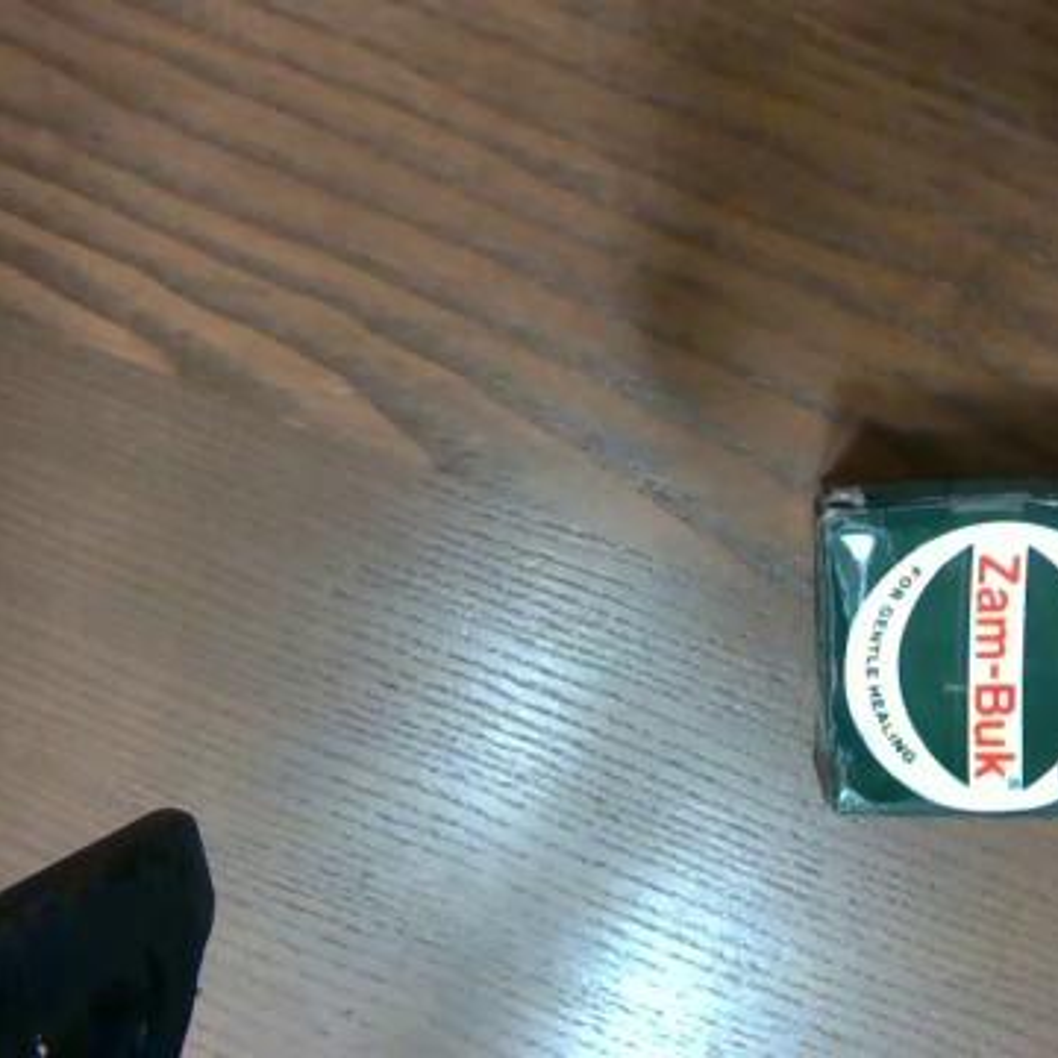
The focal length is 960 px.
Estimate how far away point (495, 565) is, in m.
0.209
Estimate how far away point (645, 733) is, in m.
0.213
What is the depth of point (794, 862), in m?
0.215
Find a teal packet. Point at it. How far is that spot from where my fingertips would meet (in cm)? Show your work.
Where the fingertips would meet: at (650, 868), depth ≈ 9.5 cm
Teal packet: at (994, 586), depth ≈ 17.4 cm
Forward = object depth - fingertip depth = 17.4 - 9.5 = 7.9 cm
Right of the fingertips ≈ 6.2 cm
Down from the fingertips ≈ -2.4 cm
Total distance = √(forward² + right² + down²) = √(7.9² + 6.2² + (-2.4)²) = 10.3 cm
